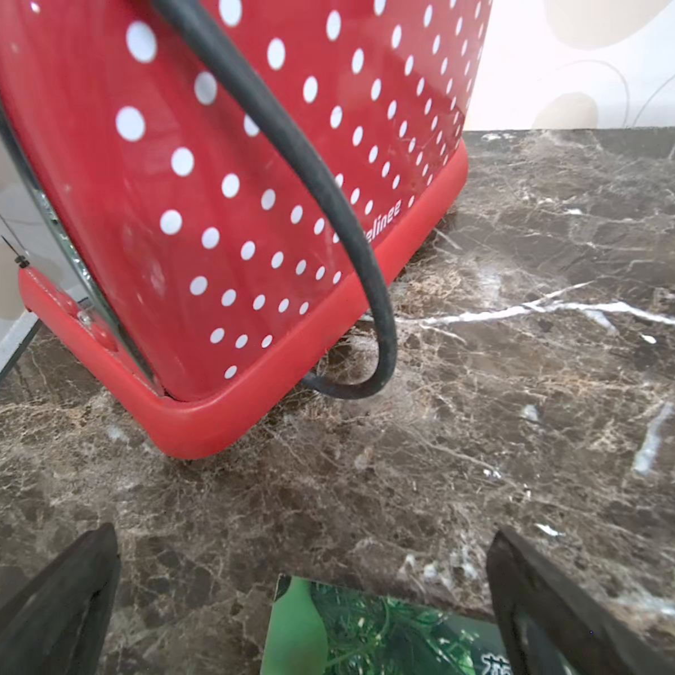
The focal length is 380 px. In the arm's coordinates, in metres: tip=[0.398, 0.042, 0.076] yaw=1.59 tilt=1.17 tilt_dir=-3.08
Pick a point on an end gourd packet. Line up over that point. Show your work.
End gourd packet: at (378, 634)
Going straight down, the gripper lands at: (313, 593)
Gap right in the image ≈ 0.023 m
Gap up in the image ≈ -0.011 m
Image right, in the arm's axes = (cos(yaw), sin(yaw)) = (cos(1.59), sin(1.59)) = (-0.019, 1.000)
Image up, in the arm's axes = (-sin(yaw), cos(yaw)) = (-1.000, -0.019)
Move = gap right × image right + gap up × image up = 0.023 × (-0.019, 1.000) + (-0.011) × (-1.000, -0.019) = (0.011, 0.023) m
Target = tip + move = (0.398, 0.042) + (0.011, 0.023) = (0.409, 0.065) m
Length of the move = √(0.011² + 0.023²) = 0.025 m
Lined up to begin with (within 0.02 m)? 0.025 ≥ 0.02, so no
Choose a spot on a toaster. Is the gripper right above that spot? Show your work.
Toaster: at (230, 203)
Going straight down, the gripper lands at: (313, 593)
Gap right in the image ≈ -0.016 m
Gap up in the image ≈ 0.077 m
Image right, in the arm's axes = (cos(yaw), sin(yaw)) = (cos(1.59), sin(1.59)) = (-0.019, 1.000)
Image up, in the arm's axes = (-sin(yaw), cos(yaw)) = (-1.000, -0.019)
Move = gap right × image right + gap up × image up = -0.016 × (-0.019, 1.000) + 0.077 × (-1.000, -0.019) = (-0.077, -0.017) m
Target = tip + move = (0.398, 0.042) + (-0.077, -0.017) = (0.321, 0.025) m
Length of the move = √((-0.077)² + (-0.017)²) = 0.079 m
Lined up (within 0.02 m)? 0.079 ≥ 0.02, so no
